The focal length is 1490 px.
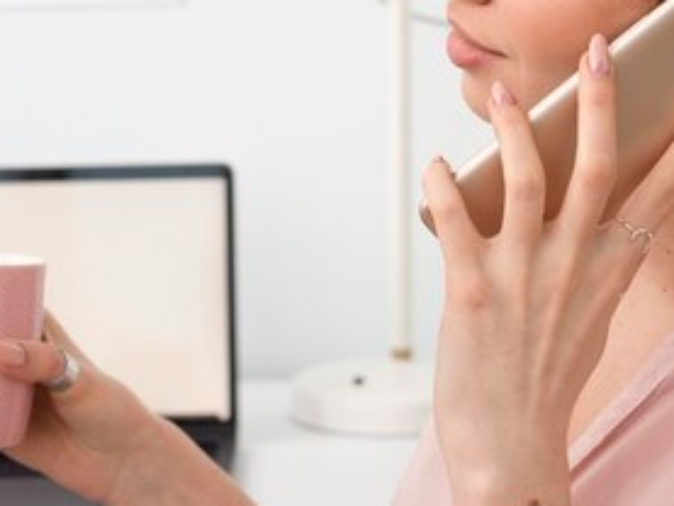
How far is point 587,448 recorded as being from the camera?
78cm

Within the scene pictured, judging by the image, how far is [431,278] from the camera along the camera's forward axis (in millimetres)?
1596

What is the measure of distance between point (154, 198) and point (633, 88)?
751 millimetres

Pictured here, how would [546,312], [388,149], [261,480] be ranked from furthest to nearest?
[388,149]
[261,480]
[546,312]

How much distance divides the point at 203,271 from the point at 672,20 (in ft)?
2.46

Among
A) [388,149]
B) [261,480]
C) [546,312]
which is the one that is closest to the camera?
[546,312]

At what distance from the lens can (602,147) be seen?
0.67 metres

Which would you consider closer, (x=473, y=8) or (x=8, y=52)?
(x=473, y=8)

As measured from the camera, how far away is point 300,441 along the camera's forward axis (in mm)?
1371

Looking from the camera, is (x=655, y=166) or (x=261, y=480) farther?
(x=261, y=480)

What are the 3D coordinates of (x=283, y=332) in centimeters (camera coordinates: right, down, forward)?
(-6, 9, 162)

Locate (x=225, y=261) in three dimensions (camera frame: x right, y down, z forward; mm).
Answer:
(-104, 8, 1385)

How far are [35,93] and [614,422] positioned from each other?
958mm

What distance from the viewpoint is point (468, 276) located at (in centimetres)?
67

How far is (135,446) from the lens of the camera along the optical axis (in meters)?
0.90

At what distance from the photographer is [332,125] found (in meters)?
1.57

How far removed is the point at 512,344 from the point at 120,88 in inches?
38.4

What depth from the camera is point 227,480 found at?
3.08 feet

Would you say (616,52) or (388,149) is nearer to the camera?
(616,52)

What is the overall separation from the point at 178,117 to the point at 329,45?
0.58 ft

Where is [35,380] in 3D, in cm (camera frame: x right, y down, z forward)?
(-17, 7, 83)

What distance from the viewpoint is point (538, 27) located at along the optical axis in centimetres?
74

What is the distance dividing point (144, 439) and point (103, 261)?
0.51 m
